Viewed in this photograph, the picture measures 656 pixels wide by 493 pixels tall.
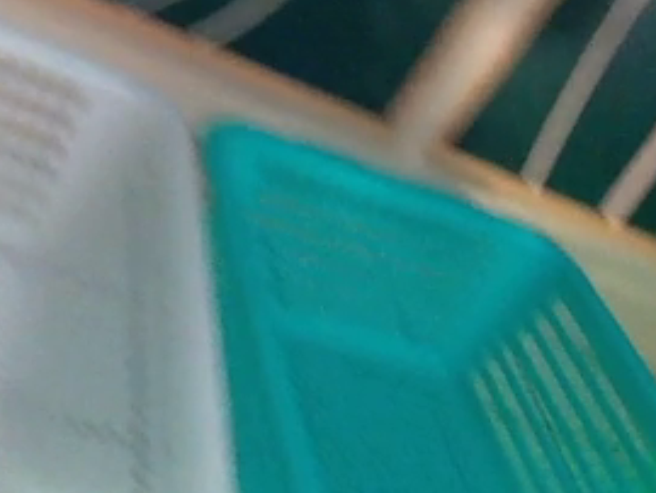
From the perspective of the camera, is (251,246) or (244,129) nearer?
(251,246)

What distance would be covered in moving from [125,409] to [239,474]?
10.3cm

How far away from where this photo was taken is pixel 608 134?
25.25 inches

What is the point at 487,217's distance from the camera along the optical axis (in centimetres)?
59.0

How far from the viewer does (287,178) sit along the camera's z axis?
527mm

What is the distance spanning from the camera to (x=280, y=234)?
21.48 inches

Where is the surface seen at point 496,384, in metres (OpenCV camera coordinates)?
(0.101, 0.084, 0.600)

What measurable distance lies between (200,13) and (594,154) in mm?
281

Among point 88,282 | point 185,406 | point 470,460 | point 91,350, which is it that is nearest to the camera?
point 185,406

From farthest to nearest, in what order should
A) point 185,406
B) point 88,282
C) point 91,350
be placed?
1. point 88,282
2. point 91,350
3. point 185,406

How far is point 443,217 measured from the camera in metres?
0.58

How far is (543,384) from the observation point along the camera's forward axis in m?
0.58

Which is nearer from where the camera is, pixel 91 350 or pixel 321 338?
pixel 91 350

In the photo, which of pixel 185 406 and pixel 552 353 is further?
pixel 552 353

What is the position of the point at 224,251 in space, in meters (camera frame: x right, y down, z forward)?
(-0.046, 0.002, 0.427)

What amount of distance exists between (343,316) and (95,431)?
0.20 metres

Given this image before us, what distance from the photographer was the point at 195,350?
0.35 metres

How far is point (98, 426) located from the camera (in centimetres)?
43.2

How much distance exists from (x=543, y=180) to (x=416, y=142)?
0.10 m

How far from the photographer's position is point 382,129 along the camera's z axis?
1.987 ft

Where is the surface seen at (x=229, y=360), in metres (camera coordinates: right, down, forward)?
(-0.041, 0.047, 0.396)

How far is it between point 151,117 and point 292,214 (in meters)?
0.11

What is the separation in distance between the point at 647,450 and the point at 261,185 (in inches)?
9.58
